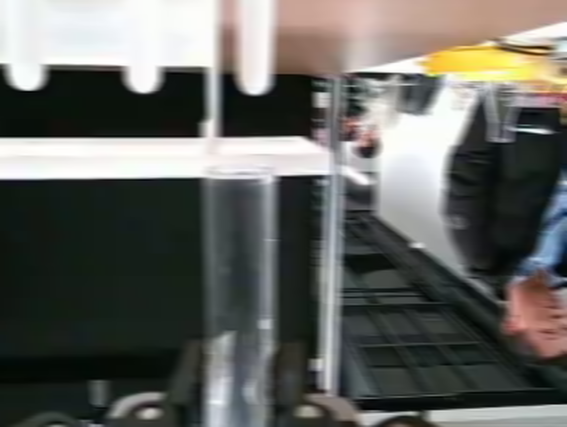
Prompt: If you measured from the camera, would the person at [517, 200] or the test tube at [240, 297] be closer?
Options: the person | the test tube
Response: the test tube

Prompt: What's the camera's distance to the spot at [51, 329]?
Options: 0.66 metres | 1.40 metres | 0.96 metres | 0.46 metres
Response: 1.40 metres

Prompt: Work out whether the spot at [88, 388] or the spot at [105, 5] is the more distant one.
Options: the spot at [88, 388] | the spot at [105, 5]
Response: the spot at [88, 388]

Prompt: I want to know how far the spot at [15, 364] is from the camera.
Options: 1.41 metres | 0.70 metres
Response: 1.41 metres

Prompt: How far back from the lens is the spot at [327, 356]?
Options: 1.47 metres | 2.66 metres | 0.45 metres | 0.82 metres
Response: 1.47 metres

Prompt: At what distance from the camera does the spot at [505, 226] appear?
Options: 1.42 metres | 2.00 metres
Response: 1.42 metres

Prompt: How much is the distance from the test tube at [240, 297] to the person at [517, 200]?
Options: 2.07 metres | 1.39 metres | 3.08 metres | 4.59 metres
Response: 1.39 metres

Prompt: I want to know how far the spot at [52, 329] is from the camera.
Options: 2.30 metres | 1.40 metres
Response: 1.40 metres

